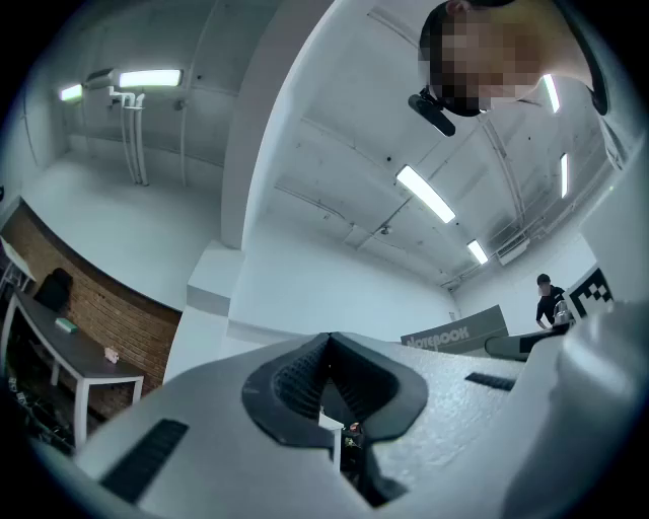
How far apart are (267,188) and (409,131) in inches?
81.51

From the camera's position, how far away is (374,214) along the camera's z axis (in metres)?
2.558

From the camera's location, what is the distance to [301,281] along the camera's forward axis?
188.9 cm

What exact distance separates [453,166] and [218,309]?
3750 millimetres

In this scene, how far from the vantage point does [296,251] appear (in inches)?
83.61

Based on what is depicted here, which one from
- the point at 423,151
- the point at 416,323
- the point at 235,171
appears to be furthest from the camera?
the point at 416,323

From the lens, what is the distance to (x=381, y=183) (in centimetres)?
202.5

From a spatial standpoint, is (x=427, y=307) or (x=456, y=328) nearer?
(x=456, y=328)

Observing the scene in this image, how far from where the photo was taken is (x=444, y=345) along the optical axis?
0.641 feet

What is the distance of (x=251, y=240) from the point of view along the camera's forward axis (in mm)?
1857

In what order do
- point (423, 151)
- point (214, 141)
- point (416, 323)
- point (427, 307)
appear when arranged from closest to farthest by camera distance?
point (214, 141), point (423, 151), point (416, 323), point (427, 307)

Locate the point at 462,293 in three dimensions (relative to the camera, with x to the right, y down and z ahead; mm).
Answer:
(4456, 1195, 3942)

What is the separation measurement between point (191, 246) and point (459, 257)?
17.962 ft

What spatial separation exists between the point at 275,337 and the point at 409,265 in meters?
3.090

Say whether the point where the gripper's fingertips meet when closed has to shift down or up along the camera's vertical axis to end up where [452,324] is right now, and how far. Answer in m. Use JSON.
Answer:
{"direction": "down", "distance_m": 0.060}

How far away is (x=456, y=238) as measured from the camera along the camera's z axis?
2888 mm

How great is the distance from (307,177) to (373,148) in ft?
3.435

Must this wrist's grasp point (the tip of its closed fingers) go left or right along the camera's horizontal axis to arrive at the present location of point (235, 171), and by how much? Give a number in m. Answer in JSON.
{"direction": "left", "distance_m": 0.614}

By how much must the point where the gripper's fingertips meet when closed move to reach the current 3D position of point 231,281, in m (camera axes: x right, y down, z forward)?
(-0.885, 0.173, 1.172)

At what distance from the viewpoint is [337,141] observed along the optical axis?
1.607 metres

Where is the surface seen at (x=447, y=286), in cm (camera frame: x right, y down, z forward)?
(389.7, 94.7, 411.5)

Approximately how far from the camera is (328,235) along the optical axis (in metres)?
2.671

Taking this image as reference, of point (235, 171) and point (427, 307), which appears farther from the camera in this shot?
point (427, 307)

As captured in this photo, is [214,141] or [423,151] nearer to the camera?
[214,141]

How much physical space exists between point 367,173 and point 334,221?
88.5cm

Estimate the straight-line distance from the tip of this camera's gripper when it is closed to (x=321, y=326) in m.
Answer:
1.730

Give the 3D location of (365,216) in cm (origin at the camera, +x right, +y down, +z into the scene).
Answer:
(69.4, -71.6, 260.1)
